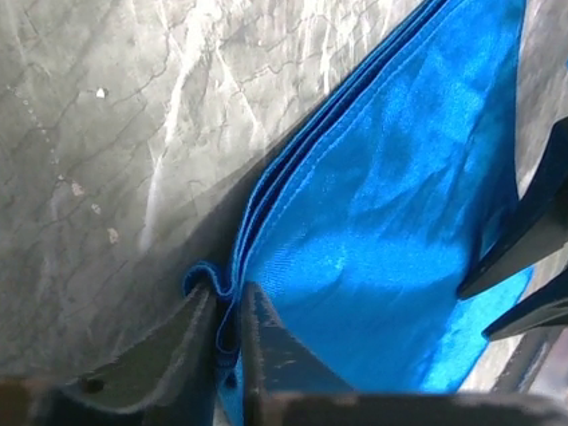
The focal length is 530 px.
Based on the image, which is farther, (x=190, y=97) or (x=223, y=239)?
(x=223, y=239)

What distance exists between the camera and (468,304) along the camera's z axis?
13.25 inches

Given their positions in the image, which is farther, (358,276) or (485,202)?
(485,202)

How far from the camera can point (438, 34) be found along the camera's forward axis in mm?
220

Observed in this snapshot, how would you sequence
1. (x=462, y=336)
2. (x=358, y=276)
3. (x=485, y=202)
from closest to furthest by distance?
(x=358, y=276)
(x=485, y=202)
(x=462, y=336)

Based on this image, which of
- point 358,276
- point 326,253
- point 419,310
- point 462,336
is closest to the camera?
point 326,253

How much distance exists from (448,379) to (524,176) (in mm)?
153

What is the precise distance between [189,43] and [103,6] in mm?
25

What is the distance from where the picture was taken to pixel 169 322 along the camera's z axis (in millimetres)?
107

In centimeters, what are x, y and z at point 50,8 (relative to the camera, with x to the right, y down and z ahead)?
(-4.7, -4.1, 10.3)

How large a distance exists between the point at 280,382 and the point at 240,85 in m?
0.094

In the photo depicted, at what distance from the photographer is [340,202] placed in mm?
199

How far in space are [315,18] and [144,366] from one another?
0.123 m

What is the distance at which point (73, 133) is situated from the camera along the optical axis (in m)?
0.113

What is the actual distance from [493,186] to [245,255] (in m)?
0.206

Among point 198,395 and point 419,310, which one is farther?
point 419,310

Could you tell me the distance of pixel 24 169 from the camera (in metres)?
0.107

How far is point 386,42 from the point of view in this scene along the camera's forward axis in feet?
0.650

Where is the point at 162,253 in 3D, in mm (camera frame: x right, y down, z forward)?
(-33, 11, 142)

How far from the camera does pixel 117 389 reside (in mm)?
72

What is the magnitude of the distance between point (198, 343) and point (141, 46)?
0.070 metres

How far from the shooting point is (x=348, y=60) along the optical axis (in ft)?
0.605

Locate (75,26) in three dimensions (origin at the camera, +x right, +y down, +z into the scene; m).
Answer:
(-0.044, -0.039, 0.108)
